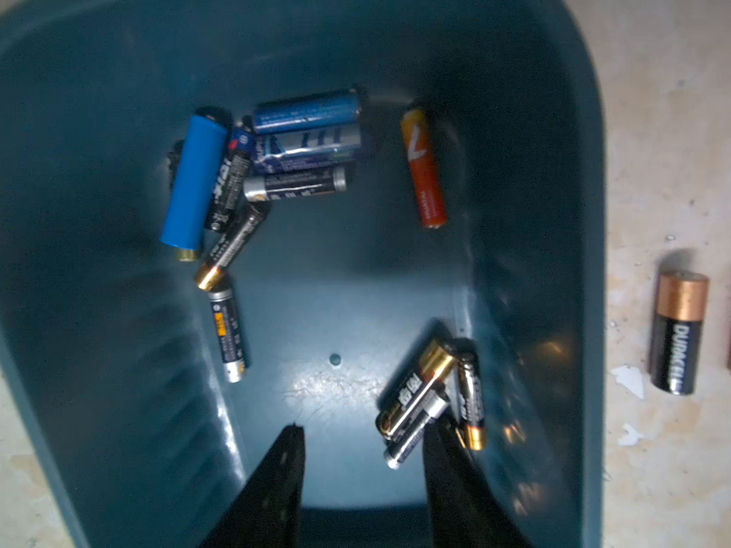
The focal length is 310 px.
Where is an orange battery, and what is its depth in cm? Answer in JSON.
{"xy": [415, 134], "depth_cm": 12.2}
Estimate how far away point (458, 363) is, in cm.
14.2
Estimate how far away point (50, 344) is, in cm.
9.5
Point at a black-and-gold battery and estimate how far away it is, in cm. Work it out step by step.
Pixel: (437, 362)
Edge pixels: (383, 436), (449, 345)
Span in pixels = √((449 - 383)² + (436 - 345)²) = 112 px
Actual span ≈ 5.5 cm
Distance from the camera = focal length · actual span / span in pixels = 310 · 5.5 / 112 = 15.2 cm
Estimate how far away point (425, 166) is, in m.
0.123
